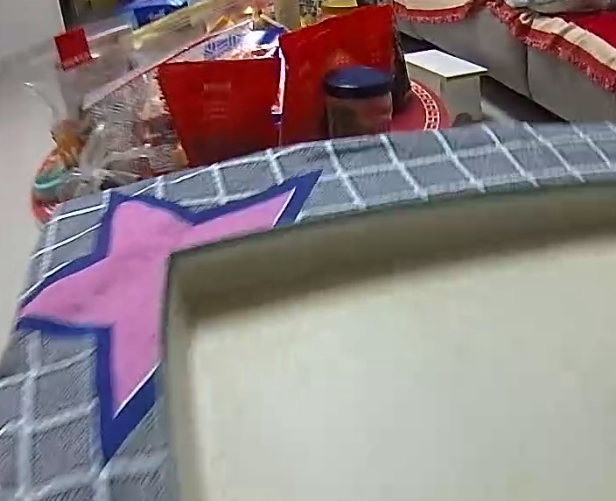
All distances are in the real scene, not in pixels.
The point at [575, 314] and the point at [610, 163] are 8.0 inches apart.
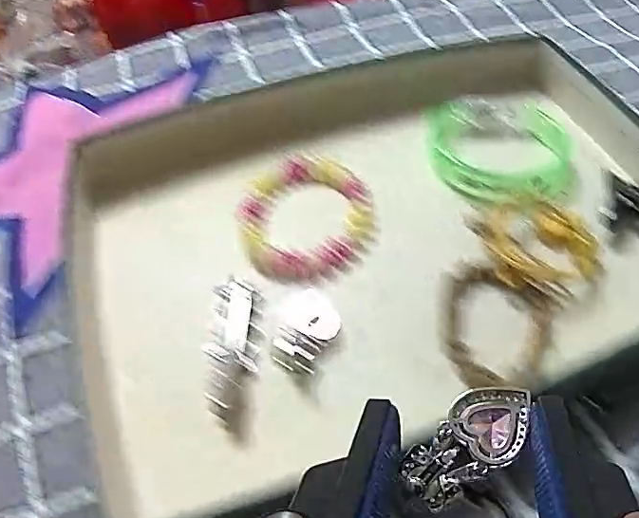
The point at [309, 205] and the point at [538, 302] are 4.7 inches apart.
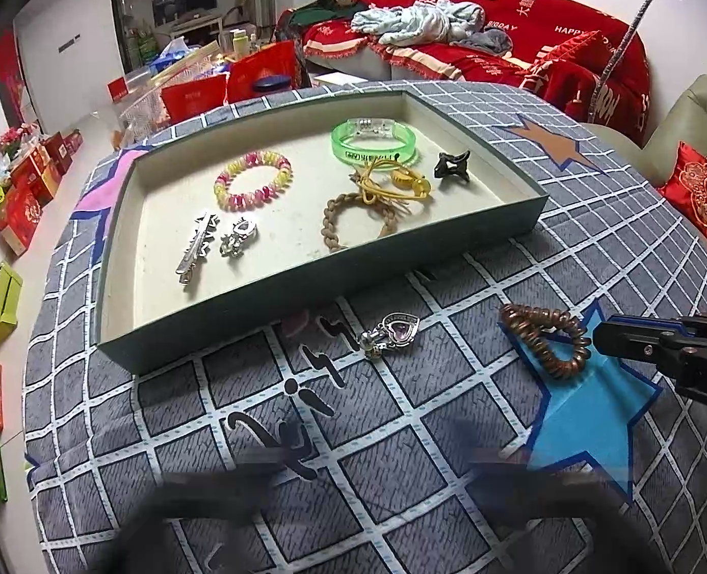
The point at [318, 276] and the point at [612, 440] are 7.4 inches apart.
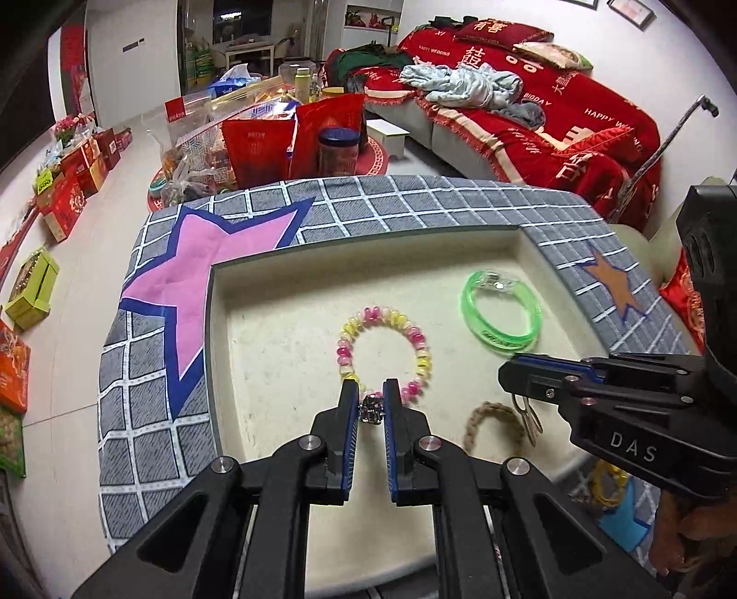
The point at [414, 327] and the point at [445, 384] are 1.8 inches apart.
